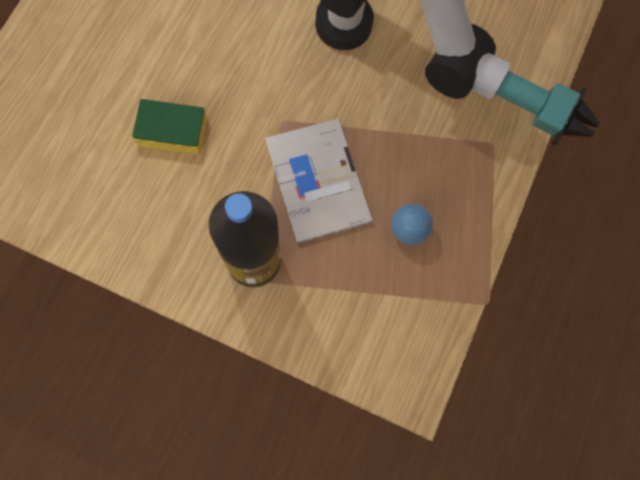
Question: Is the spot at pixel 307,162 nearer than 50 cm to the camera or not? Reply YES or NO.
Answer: NO

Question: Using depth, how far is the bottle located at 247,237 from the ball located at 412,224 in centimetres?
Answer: 32.2 cm

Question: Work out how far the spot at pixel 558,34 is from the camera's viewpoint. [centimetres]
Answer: 113.9 cm

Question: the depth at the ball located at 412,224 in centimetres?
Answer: 97.2 cm

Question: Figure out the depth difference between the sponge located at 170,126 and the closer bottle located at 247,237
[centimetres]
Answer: 26.9 cm

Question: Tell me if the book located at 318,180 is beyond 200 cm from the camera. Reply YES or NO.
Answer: NO

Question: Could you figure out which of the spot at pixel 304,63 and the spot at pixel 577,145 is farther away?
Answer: the spot at pixel 577,145

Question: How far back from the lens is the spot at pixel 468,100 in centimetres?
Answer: 109.9 cm

